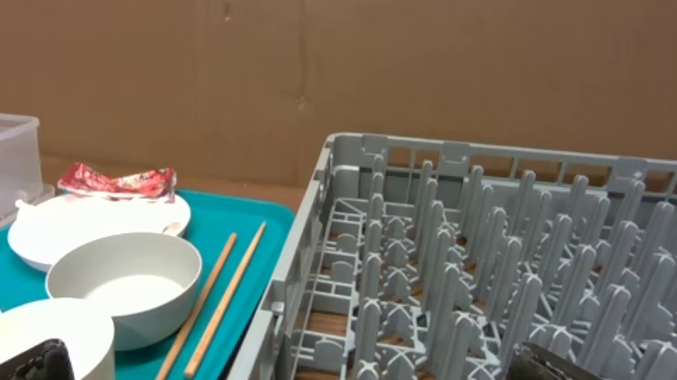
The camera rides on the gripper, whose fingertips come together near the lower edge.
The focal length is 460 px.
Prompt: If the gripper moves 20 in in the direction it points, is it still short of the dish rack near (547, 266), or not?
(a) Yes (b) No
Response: b

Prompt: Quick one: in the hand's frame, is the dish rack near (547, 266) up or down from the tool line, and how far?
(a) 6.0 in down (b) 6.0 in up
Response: a

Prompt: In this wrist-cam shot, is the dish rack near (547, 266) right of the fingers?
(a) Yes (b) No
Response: a

